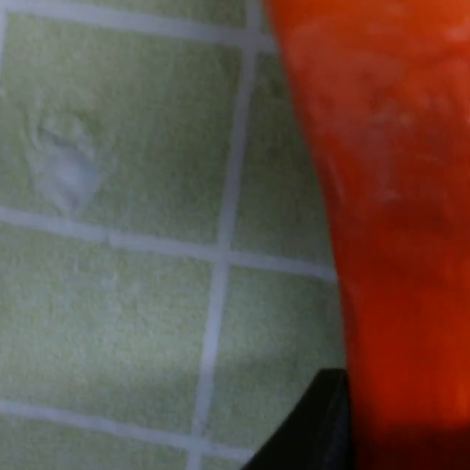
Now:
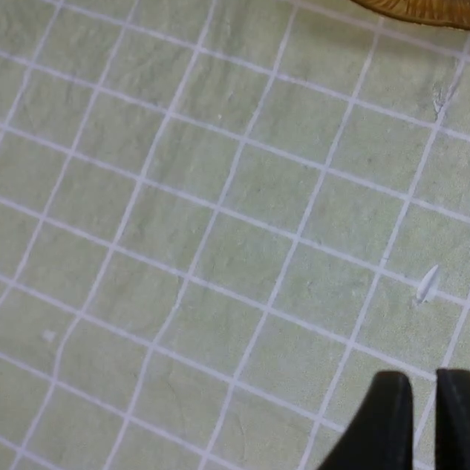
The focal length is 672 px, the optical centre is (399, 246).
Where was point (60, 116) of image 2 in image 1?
out of view
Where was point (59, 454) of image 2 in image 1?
out of view
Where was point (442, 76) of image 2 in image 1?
out of view
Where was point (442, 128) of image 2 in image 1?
out of view
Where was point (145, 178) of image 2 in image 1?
out of view
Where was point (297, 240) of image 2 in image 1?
out of view
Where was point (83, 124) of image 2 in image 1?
out of view
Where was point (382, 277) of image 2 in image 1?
out of view
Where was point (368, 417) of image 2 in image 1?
on the gripper
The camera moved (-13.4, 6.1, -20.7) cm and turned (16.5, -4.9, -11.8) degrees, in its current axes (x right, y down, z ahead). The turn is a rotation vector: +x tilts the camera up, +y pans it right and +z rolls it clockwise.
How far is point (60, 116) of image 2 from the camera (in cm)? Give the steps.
Same point in image 1: out of view, so can't triangulate
Estimated depth ~ 39.0 cm
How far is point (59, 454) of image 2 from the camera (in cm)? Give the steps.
Same point in image 1: out of view, so can't triangulate
Estimated depth ~ 35.5 cm
